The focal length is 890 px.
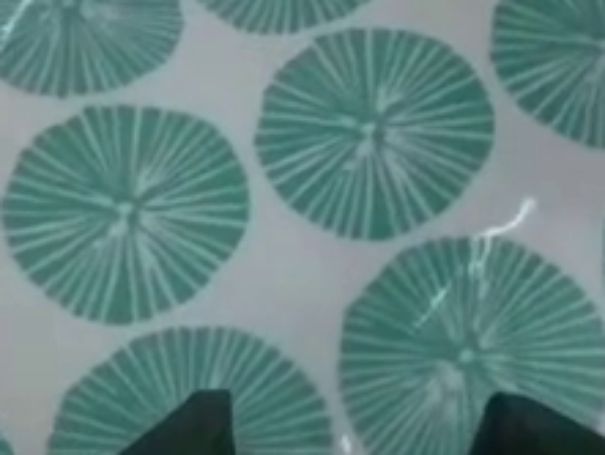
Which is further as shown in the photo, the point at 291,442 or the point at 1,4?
the point at 1,4

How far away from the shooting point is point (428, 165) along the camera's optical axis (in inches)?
4.33

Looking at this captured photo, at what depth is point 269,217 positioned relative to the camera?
11.0cm

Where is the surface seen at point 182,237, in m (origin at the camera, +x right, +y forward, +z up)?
(-0.015, 0.110, -0.001)

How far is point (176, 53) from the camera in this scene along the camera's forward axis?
0.383ft

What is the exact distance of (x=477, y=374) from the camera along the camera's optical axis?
10.1 cm

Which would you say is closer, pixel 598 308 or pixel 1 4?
pixel 598 308

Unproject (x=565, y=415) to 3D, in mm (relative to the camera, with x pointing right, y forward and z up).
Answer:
(29, 99, -21)

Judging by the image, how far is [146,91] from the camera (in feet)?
0.38

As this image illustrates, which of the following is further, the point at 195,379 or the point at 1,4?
the point at 1,4

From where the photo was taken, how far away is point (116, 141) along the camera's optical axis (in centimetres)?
11.4

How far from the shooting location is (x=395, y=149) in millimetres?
111

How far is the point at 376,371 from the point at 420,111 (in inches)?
1.30

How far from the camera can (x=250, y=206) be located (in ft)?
0.36

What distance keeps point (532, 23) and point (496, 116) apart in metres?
0.01

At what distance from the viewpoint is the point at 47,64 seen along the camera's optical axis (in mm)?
119

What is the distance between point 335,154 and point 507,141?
0.02m

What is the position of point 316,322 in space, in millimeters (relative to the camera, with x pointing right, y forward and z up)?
(2, 105, -11)

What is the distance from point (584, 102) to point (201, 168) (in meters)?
0.05
